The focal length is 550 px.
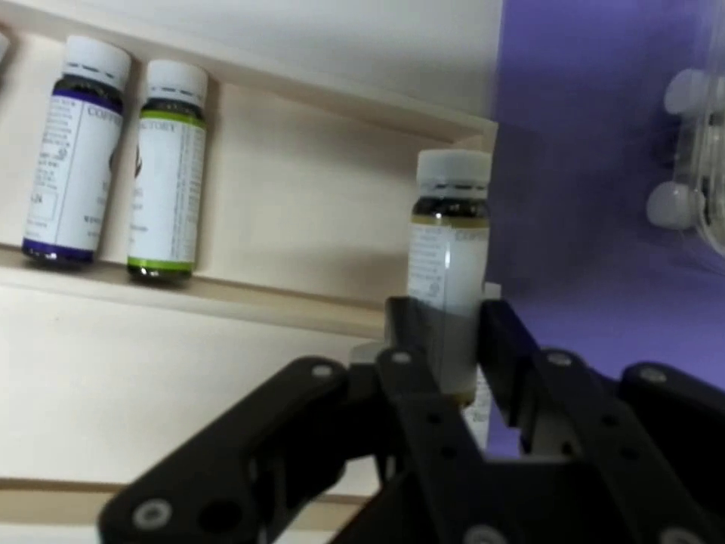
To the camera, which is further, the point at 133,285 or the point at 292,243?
the point at 292,243

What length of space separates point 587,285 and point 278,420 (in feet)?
0.724

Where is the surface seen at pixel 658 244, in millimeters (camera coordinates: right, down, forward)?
(153, -14, 291)

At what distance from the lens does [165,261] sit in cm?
20.5

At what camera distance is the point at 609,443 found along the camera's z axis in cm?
9.2

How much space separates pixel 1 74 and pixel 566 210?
24.8cm

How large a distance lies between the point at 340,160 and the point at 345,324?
71mm

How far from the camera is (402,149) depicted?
0.248m

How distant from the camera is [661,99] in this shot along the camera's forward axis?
0.935 ft

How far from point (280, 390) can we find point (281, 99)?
0.154m

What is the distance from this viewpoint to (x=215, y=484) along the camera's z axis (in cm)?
8.7

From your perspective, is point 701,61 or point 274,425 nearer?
point 274,425

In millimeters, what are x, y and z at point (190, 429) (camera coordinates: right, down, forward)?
(-72, 66, 230)

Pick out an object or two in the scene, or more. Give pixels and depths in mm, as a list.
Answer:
- divider (294, 307): 235 mm
- purple mat (619, 320): 288 mm
- tray (306, 196): 237 mm

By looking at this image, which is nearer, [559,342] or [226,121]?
[226,121]

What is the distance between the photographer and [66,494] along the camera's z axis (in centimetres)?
21.7

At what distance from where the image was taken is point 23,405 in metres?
0.211

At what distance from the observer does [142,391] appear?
0.223 metres
